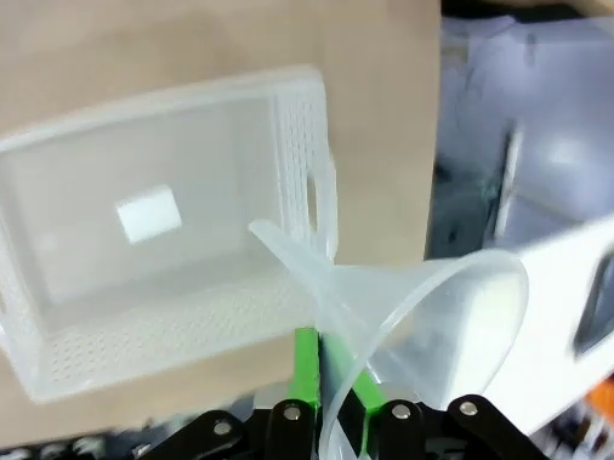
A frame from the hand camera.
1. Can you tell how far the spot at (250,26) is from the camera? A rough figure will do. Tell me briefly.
The spot at (250,26) sits about 0.35 m away.
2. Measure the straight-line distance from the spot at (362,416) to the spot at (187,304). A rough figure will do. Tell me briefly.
Somewhere around 0.34 m.
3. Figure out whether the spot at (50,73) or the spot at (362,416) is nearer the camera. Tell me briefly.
the spot at (362,416)
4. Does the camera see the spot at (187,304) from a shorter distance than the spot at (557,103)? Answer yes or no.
yes
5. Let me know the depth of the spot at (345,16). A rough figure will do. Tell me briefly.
Roughly 0.38 m from the viewpoint.
